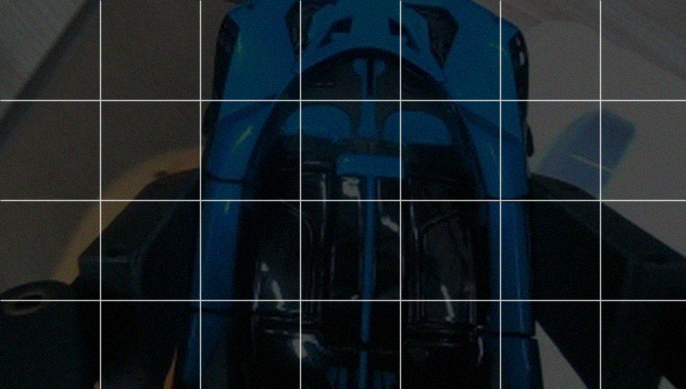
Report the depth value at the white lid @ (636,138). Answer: 0.333 m
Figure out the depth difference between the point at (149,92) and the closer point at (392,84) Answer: 0.236 m
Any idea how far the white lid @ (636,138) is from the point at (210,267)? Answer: 0.341 m
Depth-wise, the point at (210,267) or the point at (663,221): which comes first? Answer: the point at (210,267)
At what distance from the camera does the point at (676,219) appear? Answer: 0.315 m
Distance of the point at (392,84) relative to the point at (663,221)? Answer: 0.298 m
